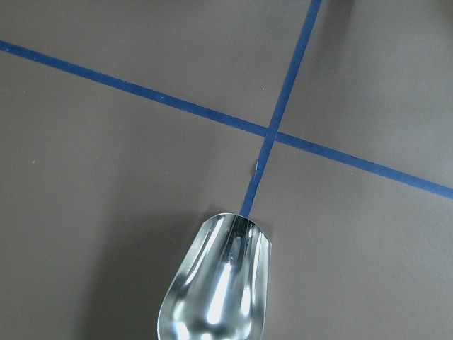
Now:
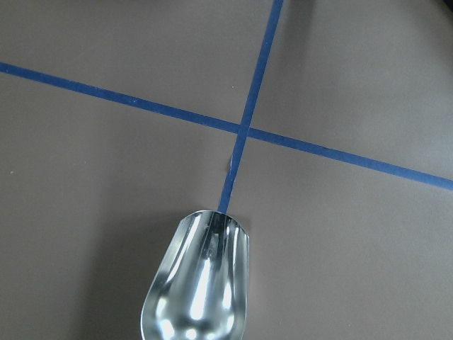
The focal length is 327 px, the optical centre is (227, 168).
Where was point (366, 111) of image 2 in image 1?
[398, 122]
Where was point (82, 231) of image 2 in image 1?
[101, 226]
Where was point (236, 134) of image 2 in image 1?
[263, 138]
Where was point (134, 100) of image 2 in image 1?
[162, 96]
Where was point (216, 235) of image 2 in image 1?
[239, 238]
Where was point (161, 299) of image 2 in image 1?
[178, 301]
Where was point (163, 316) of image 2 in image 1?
[179, 319]
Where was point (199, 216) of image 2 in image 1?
[221, 219]
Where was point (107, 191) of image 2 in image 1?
[128, 187]
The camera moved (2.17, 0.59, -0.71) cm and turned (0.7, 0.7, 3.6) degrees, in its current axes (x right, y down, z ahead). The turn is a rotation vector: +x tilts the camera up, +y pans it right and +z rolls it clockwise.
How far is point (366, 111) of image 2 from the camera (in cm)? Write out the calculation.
Same point in image 1: (398, 122)
Lens distortion: small
Corrected for the turn = (398, 122) rotated by (-0.7, -0.7, -3.6) degrees = (390, 116)
Parallax in x = 390 - 366 = 24 px
Pixels from centre = 390 - 227 = 163 px
Depth = (focal length * move right - pixels from centre * move ahead) / parallax = (327 * 2.17 - 163 * (-0.71)) / 24 = (709.59 - (-115.73)) / 24 = 825.32 / 24 = 34.4 cm
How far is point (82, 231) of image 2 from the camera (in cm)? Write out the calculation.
Same point in image 1: (101, 226)
Lens distortion: small
Corrected for the turn = (101, 226) rotated by (-0.7, -0.7, -3.6) degrees = (100, 238)
Parallax in x = 100 - 82 = 18 px
Pixels from centre = 100 - 227 = -127 px
Depth = (focal length * move right - pixels from centre * move ahead) / parallax = (327 * 2.17 - (-127) * (-0.71)) / 18 = (709.59 - 90.17) / 18 = 619.42 / 18 = 34.4 cm
